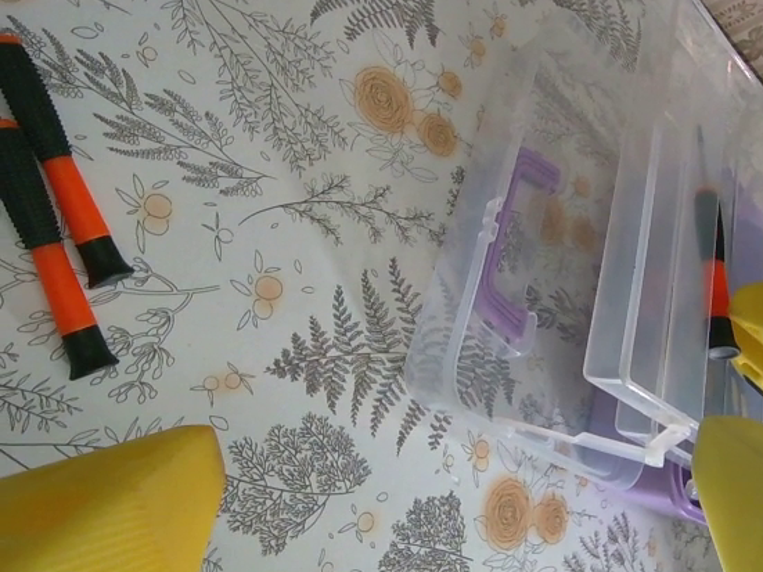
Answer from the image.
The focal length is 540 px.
Q1. If a plate must go to the right of both the black-and-orange-handled screwdriver at (22,89) and the purple carry handle at (503,315) in the image, which one must it go beside, the purple carry handle at (503,315) or the black-and-orange-handled screwdriver at (22,89)?
A1. the purple carry handle

Q2. Is the black-and-orange-handled screwdriver at (22,89) closest to the left or right edge of the photo?
A2. left

